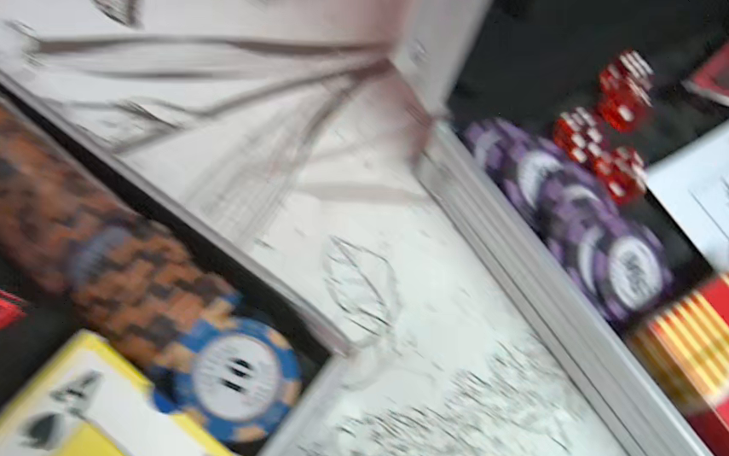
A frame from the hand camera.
### Tell me how far into the scene point (239, 107) sits, measured from the camera. Tell me briefly.
Close to 277 mm.

### Tell me how far into the scene point (52, 59) sits, measured from the camera. Tell me briefly.
Close to 273 mm.

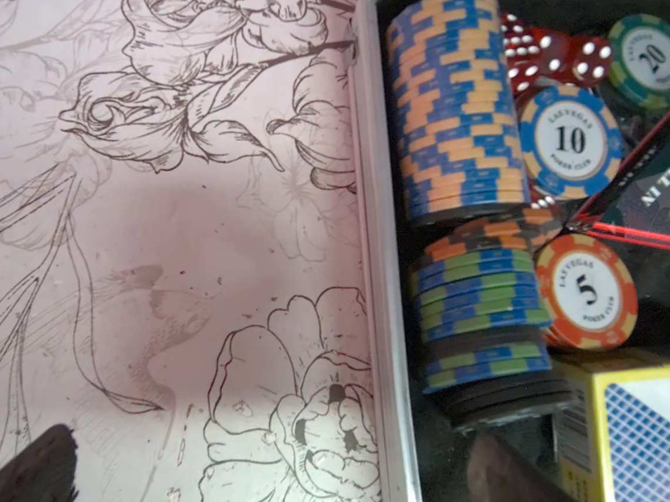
### Tell me how far into the scene point (7, 343) sits, measured from the camera. Tell me briefly.
Close to 133 mm.

### Tell me how far into the scene point (439, 204) sits, measured from the camera. Tell me briefly.
Close to 136 mm.

